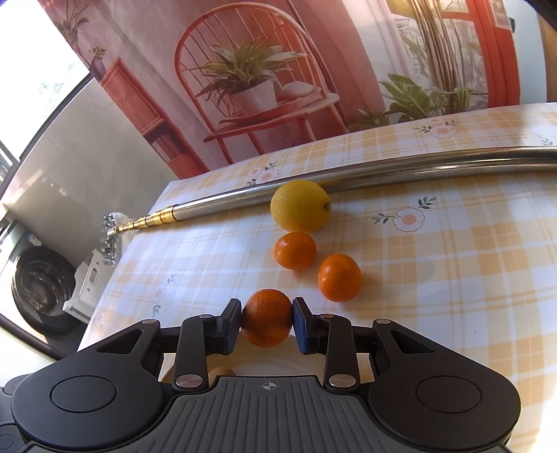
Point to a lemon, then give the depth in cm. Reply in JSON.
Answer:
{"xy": [300, 206], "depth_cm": 23.9}

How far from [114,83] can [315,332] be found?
101.5 cm

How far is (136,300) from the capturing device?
35.7cm

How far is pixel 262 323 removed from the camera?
12.4cm

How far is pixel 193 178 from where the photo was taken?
56.3cm

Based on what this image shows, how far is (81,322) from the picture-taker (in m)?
0.98

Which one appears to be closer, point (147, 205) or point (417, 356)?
point (417, 356)

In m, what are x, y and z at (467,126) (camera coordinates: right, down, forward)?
(0.269, -0.156, 0.245)

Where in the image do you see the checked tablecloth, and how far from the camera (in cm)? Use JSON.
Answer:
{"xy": [434, 278], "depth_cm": 17.3}

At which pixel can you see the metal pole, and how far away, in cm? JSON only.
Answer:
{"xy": [400, 167], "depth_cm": 23.0}

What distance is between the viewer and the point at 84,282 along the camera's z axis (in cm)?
96.5

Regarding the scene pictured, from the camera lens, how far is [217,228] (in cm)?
36.3

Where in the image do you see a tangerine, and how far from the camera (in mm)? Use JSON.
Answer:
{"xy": [295, 250], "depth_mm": 230}

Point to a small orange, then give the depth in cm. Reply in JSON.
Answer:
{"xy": [267, 317], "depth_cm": 12.5}

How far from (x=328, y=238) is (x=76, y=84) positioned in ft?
5.00

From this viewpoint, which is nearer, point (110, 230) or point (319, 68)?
point (319, 68)

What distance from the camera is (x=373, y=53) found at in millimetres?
437

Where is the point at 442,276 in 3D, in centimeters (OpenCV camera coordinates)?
(13.8, 2.6, 17.0)

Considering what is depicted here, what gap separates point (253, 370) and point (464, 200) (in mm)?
246

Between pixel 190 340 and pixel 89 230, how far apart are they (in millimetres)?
1489

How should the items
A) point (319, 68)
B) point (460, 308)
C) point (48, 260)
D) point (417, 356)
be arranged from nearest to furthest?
point (417, 356) < point (460, 308) < point (319, 68) < point (48, 260)

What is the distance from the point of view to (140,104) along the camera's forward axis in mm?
747
